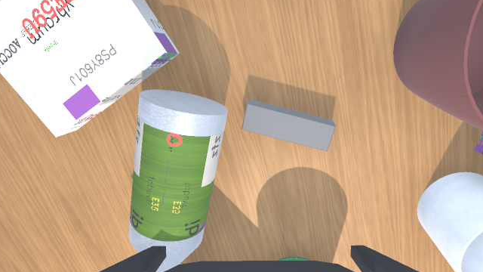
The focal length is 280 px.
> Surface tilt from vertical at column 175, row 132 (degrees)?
79
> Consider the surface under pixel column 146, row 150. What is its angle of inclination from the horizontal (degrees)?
24
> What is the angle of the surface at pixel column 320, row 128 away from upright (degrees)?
90
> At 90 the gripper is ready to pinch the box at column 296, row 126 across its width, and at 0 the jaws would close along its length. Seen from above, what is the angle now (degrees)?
13
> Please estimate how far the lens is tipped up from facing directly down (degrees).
18
